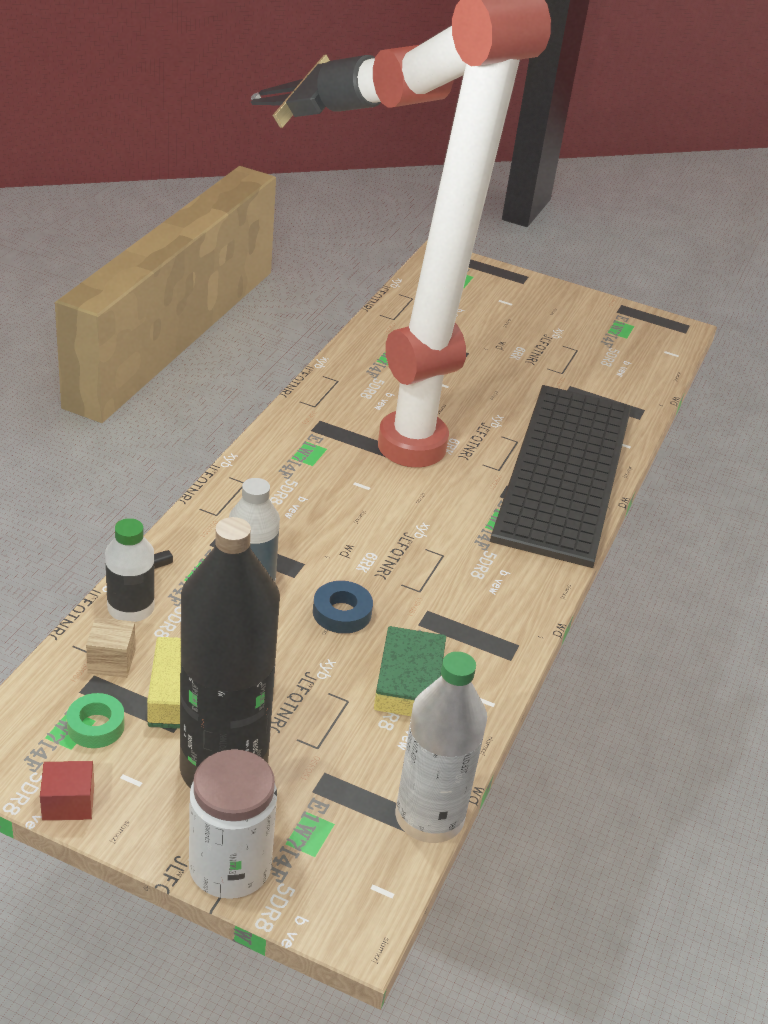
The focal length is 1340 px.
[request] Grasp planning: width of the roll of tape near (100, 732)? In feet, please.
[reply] 0.2
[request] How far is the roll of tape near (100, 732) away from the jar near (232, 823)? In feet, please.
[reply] 0.8
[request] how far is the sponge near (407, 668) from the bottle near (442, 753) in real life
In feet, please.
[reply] 0.7
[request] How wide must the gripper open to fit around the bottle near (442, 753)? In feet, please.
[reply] 0.2
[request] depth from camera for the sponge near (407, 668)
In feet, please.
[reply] 4.7
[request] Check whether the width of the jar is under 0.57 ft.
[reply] Yes.
